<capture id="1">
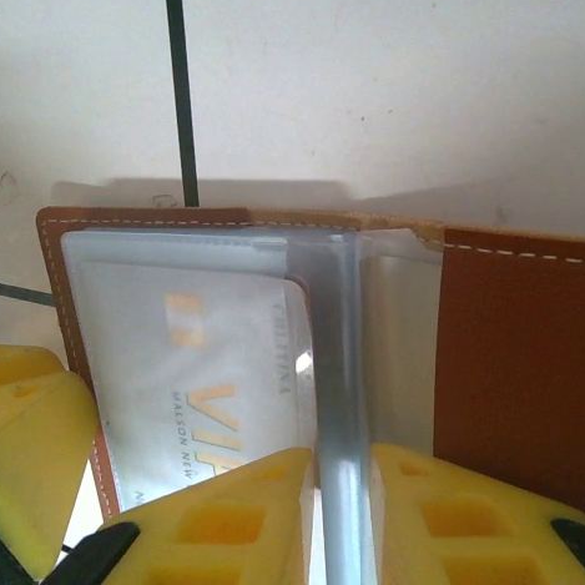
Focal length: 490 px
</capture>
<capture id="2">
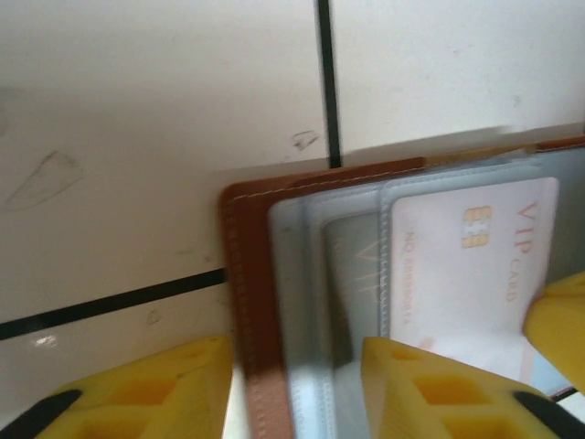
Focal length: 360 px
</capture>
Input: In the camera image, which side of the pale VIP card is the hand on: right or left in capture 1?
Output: right
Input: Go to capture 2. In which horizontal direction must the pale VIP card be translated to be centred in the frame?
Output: left
